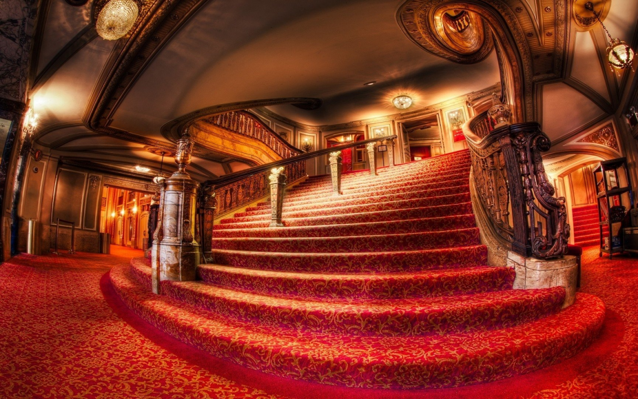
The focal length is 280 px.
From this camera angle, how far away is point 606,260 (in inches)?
197

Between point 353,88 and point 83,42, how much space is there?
7852mm

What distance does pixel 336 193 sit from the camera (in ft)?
18.9

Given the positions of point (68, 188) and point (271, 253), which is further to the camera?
point (68, 188)

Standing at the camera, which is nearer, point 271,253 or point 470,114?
point 271,253

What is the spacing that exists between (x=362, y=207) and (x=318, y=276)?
219 centimetres

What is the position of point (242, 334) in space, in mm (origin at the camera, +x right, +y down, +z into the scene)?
(-458, 804, 1654)

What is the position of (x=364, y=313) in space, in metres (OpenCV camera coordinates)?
(0.26, 0.66, 1.60)

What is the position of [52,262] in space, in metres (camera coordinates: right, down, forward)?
(-5.26, 1.23, 5.46)

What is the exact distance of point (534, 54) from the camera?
5.11 m

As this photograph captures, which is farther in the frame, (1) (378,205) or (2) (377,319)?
(1) (378,205)

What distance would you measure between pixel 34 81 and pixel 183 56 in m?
2.35

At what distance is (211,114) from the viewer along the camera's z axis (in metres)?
6.39

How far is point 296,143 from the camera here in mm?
12258

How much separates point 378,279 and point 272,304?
2.42 ft

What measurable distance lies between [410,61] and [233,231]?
7.65m

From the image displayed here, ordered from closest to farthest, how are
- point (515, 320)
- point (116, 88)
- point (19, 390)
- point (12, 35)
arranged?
point (19, 390), point (515, 320), point (12, 35), point (116, 88)

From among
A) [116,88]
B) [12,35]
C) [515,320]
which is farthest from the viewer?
[116,88]

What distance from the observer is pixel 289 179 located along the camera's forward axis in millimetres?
8141

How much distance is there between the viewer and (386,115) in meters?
12.0

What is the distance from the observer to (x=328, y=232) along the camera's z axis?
334 centimetres

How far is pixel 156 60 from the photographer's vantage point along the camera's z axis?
4.58 metres

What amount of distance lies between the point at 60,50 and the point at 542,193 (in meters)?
6.24
